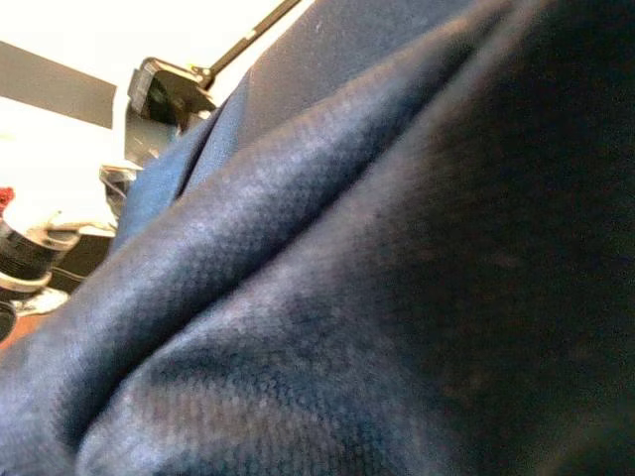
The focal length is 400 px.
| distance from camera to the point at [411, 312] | 2.7 in |
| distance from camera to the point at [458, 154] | 2.6 in |
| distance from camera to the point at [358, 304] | 2.6 in |
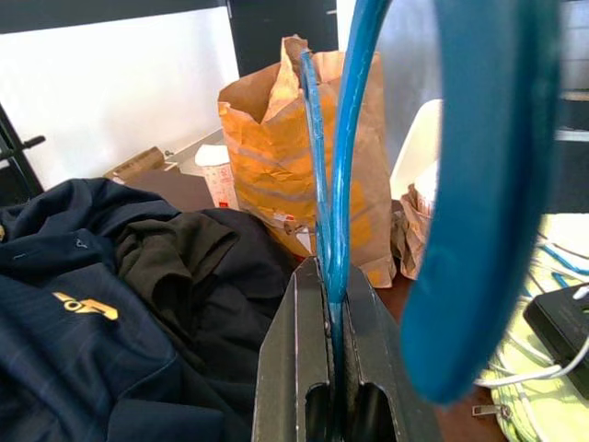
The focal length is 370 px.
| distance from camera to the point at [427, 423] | 2.4 in |
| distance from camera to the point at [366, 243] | 15.9 in |
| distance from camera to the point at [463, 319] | 2.4 in |
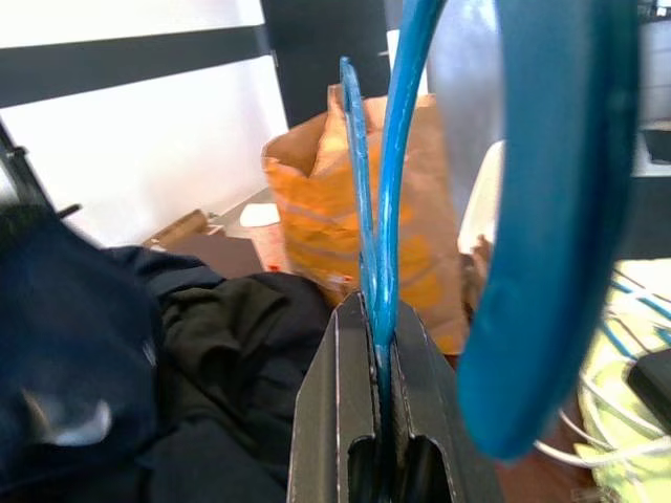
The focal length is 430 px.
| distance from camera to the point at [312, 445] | 2.5 in |
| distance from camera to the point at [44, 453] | 8.9 in |
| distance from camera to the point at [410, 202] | 14.7 in |
